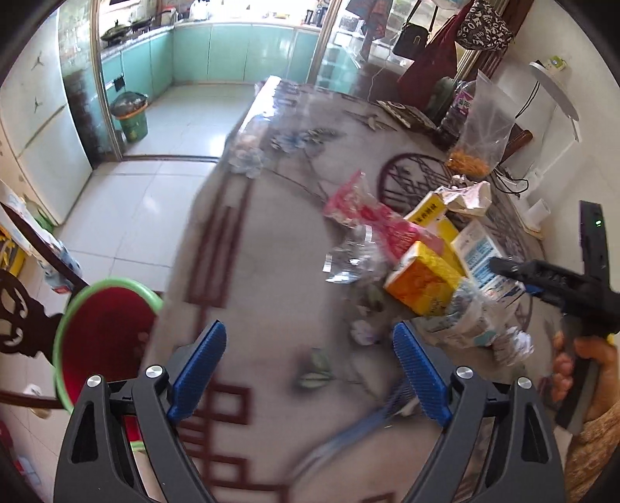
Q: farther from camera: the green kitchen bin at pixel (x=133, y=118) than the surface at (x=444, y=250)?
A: yes
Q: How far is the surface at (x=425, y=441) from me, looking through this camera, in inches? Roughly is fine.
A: roughly 7in
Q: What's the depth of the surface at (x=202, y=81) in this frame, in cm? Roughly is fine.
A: roughly 183cm
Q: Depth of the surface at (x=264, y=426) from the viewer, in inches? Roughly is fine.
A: roughly 7in
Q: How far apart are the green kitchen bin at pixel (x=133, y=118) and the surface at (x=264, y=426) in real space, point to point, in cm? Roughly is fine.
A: roughly 191cm
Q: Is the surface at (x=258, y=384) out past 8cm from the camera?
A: yes
